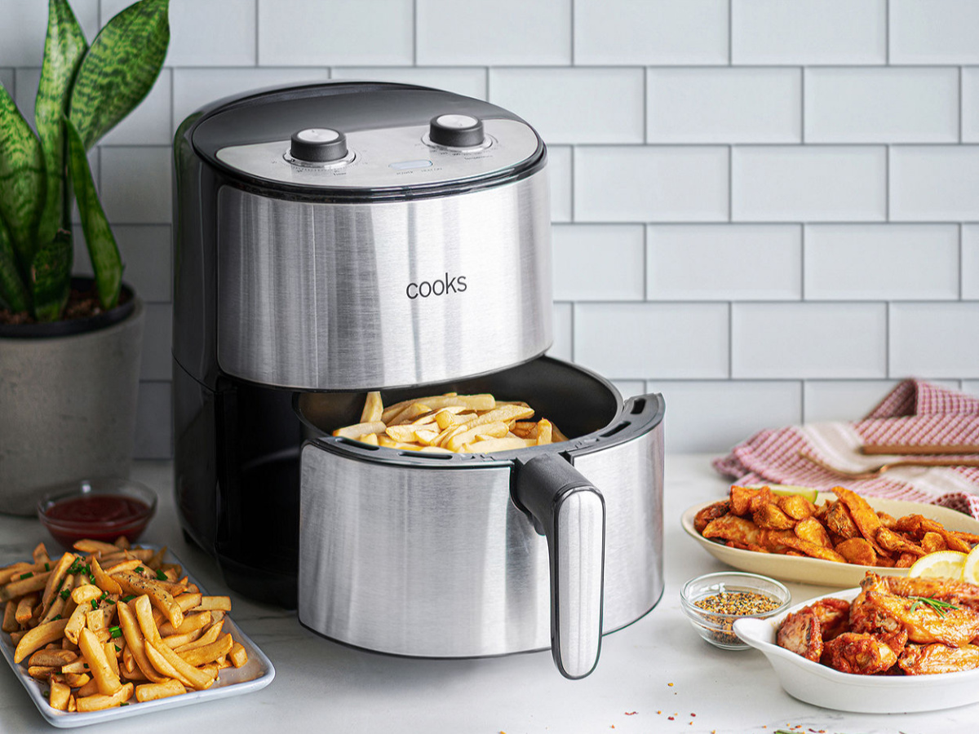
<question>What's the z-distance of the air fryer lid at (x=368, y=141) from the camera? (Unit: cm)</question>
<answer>Estimated at 105.5 cm.</answer>
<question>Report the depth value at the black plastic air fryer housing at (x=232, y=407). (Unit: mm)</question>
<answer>About 1102 mm.</answer>
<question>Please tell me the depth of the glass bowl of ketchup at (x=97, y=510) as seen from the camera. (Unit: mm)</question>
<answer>Depth: 1201 mm.</answer>
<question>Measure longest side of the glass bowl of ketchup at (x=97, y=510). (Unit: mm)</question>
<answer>around 77 mm</answer>
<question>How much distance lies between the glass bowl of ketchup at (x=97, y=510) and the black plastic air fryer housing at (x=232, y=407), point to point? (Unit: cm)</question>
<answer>About 15.8 cm.</answer>
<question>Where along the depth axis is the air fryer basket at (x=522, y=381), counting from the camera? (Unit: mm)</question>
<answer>The depth is 1160 mm.</answer>
